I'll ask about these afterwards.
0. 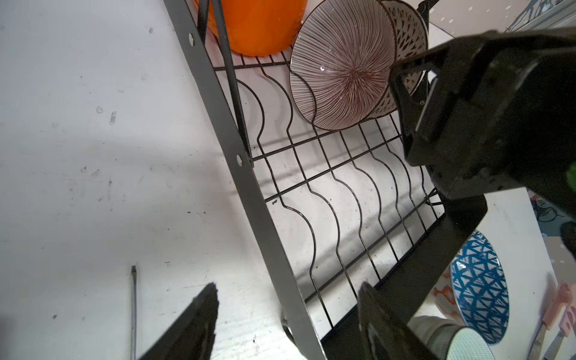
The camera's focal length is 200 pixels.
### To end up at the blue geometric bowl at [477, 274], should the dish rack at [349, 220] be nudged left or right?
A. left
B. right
B

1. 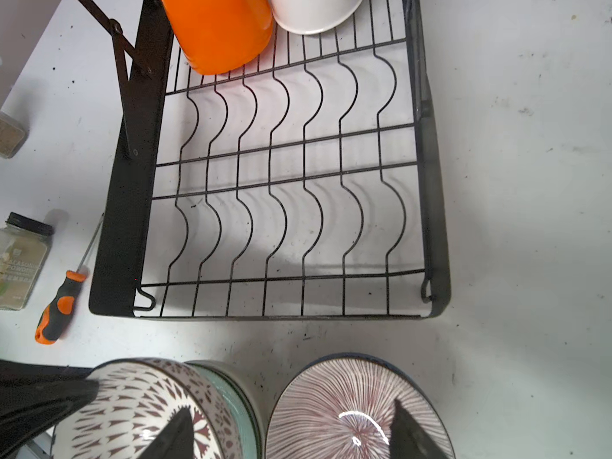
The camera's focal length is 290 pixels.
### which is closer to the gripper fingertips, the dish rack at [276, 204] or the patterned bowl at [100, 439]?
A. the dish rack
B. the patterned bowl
B

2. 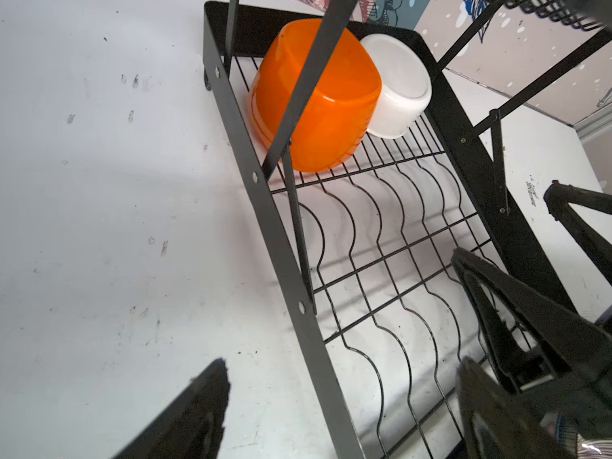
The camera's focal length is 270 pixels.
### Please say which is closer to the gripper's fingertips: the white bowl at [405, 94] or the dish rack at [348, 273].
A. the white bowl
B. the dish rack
B

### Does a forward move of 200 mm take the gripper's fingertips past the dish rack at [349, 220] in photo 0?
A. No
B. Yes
B

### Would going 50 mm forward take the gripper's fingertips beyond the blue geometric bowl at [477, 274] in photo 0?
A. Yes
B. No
B

